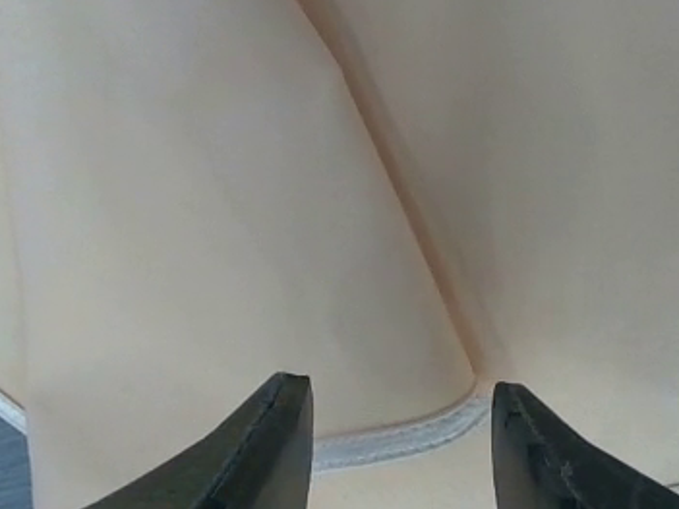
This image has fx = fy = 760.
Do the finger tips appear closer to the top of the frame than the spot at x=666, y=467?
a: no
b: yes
b
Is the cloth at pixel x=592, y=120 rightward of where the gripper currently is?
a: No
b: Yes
b
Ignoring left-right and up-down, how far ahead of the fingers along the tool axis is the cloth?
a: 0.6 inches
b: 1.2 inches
b
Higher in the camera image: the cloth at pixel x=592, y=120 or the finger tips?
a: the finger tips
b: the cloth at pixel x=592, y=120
b
